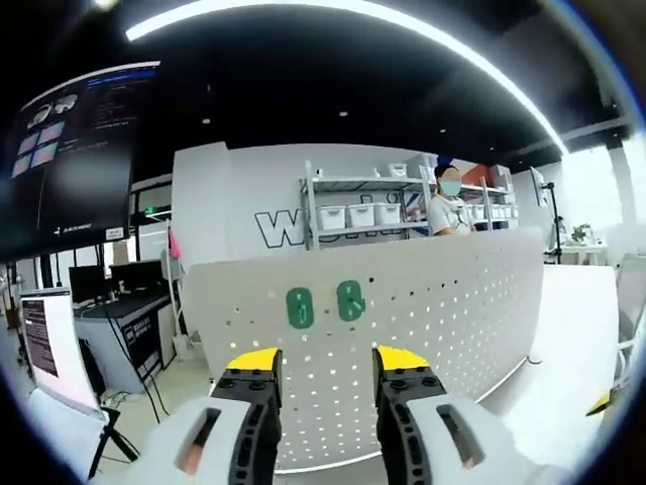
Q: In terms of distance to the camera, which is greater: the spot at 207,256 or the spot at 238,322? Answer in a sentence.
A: Given the spot at 207,256 and the spot at 238,322, the farther one from the lens is the spot at 207,256.
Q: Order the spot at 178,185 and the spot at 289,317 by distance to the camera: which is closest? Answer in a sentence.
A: Looking at the spot at 178,185 and the spot at 289,317, the camera sits closer to the spot at 289,317.
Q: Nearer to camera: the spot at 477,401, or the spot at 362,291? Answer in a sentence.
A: Of the spot at 477,401 and the spot at 362,291, the camera is closer to the spot at 362,291.
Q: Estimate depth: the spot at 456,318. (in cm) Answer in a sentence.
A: In this image, the depth of the spot at 456,318 is roughly 25.3 centimetres.
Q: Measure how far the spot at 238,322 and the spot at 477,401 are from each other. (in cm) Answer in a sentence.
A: The 3D distance between the spot at 238,322 and the spot at 477,401 comes to 50.2 centimetres.
